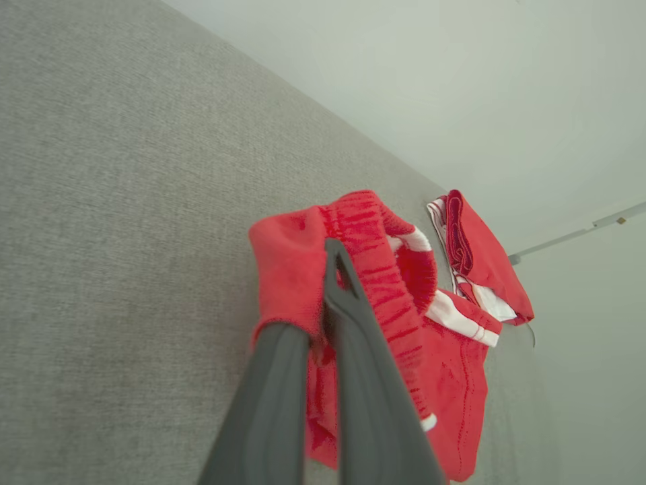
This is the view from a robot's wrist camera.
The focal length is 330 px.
Measured from the camera, pixel 284,166 is 25.2 centimeters away.
Pixel 115,470 appears at a camera distance of 12.0 centimeters.
The direct distance between pixel 127,341 and pixel 531,238 works out to 114.9 centimeters.
Between pixel 209,415 and pixel 293,49, the one closer to the camera is pixel 209,415.
Between pixel 127,341 and pixel 29,381, the more distant from the lens is pixel 127,341.
The camera is separated from pixel 531,238 by 102.2 centimeters.
